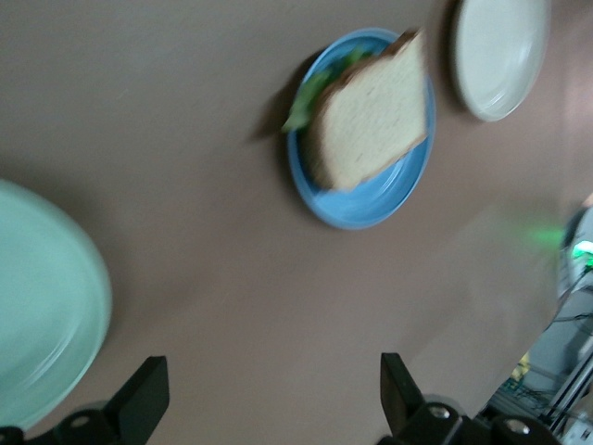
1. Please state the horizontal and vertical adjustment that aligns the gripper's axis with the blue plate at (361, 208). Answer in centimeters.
Right: 8.3 centimeters, up: 6.1 centimeters
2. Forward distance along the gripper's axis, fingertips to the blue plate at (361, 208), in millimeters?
264 millimeters
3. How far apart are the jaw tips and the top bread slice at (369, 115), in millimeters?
265 millimeters
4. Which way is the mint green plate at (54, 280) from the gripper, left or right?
Left
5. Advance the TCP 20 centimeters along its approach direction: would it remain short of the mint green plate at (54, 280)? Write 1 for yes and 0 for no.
0
